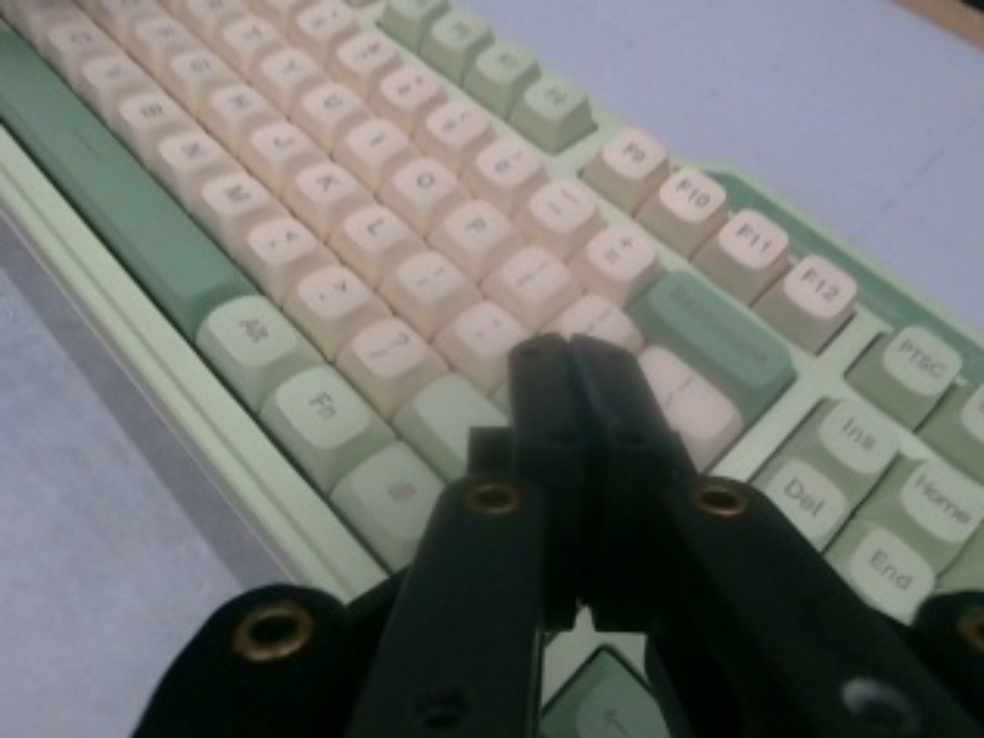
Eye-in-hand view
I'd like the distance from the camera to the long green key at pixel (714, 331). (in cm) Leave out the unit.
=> 14.9
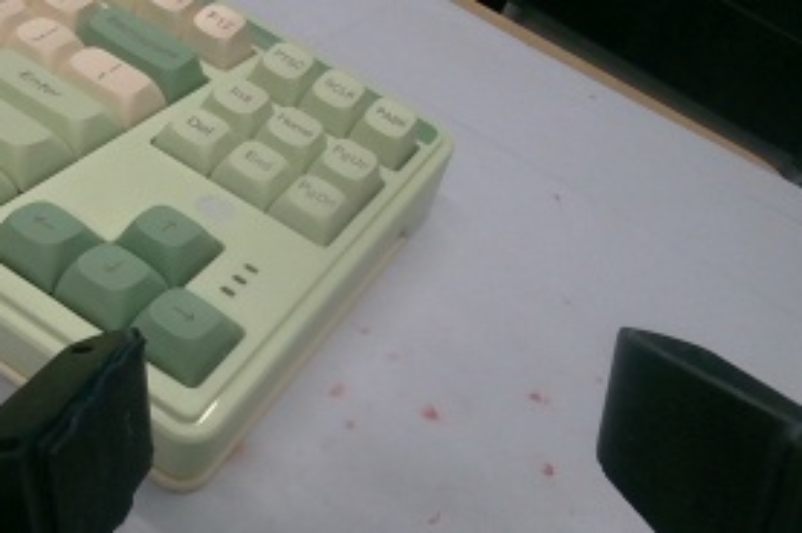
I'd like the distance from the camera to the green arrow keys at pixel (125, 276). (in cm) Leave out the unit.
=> 13.5
